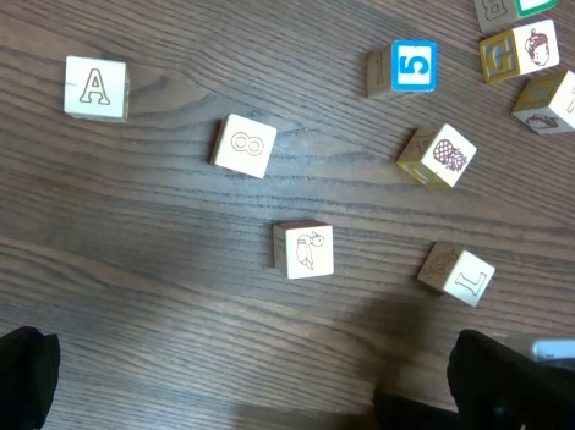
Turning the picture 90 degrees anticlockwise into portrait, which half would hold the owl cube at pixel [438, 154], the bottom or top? top
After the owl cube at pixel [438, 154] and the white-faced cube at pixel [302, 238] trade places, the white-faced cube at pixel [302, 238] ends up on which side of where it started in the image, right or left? right
